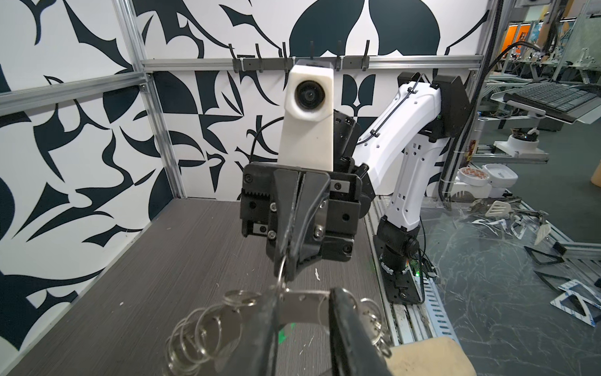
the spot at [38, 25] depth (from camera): 17.9 inches.
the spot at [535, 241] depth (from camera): 25.7 inches.
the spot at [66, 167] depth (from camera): 21.0 inches.
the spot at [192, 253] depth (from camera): 25.7 inches.
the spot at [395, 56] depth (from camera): 24.8 inches.
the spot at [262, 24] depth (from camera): 24.4 inches.
